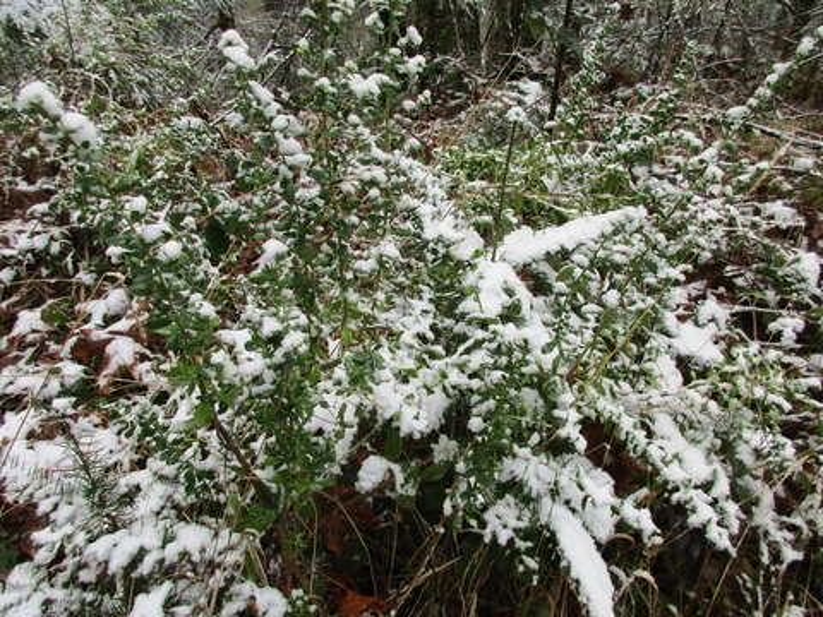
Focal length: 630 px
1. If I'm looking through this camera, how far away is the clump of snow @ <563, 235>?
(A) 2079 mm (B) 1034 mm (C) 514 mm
(B) 1034 mm
